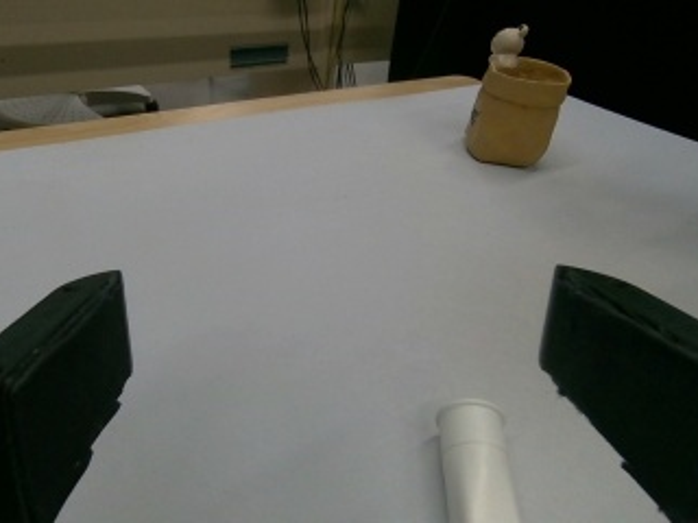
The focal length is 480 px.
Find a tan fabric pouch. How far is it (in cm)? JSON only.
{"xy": [518, 107], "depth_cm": 38.7}
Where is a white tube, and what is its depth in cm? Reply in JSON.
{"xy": [478, 463], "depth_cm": 17.0}
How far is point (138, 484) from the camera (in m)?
0.177
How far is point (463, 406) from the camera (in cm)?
19.0
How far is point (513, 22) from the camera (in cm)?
105.6
